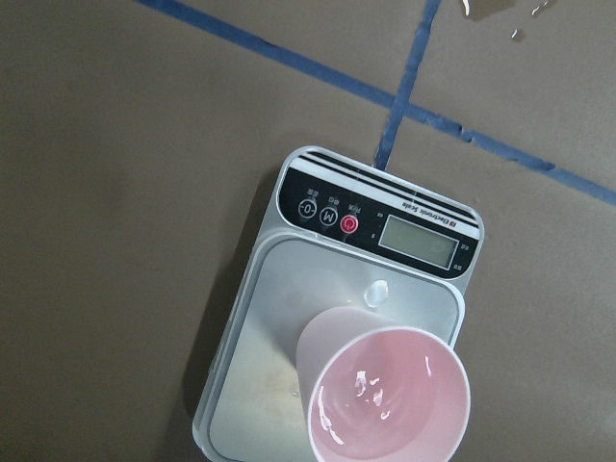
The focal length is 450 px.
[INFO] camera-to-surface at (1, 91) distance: 26 cm
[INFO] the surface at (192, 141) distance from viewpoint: 28 cm
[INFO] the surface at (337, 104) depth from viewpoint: 30 cm
